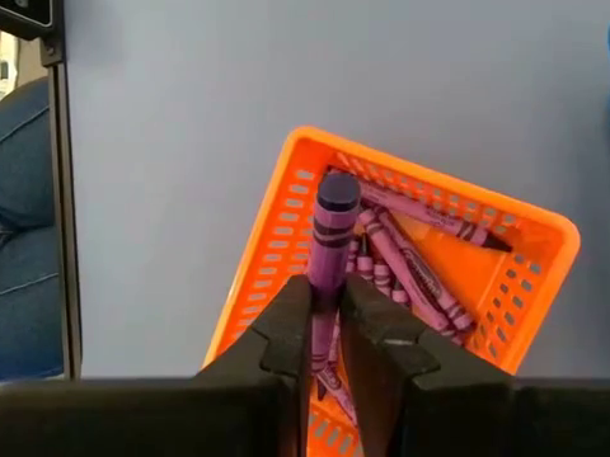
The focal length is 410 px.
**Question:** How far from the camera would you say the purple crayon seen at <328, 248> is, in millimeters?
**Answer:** 91

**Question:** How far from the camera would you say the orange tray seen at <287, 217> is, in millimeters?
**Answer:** 194

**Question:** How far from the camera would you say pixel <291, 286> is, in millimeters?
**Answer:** 95

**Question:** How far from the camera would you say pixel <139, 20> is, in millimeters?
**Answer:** 280

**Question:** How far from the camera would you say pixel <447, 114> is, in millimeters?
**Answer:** 205

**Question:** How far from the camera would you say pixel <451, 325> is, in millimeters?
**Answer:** 197

